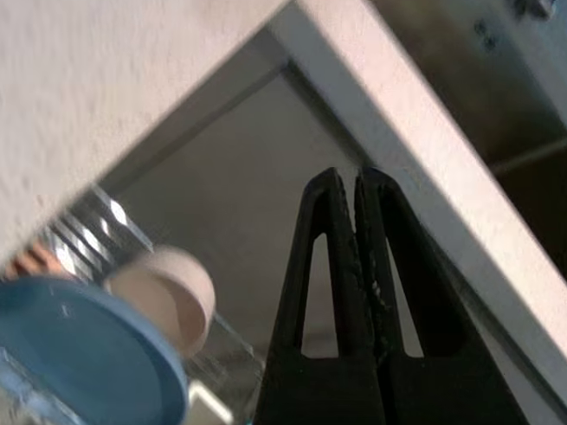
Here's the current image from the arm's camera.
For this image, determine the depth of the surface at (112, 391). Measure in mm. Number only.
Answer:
508
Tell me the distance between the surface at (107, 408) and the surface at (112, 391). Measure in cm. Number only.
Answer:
1.8
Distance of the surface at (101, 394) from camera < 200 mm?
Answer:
No.
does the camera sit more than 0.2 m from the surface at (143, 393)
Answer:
Yes.
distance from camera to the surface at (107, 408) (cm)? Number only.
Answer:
51.3
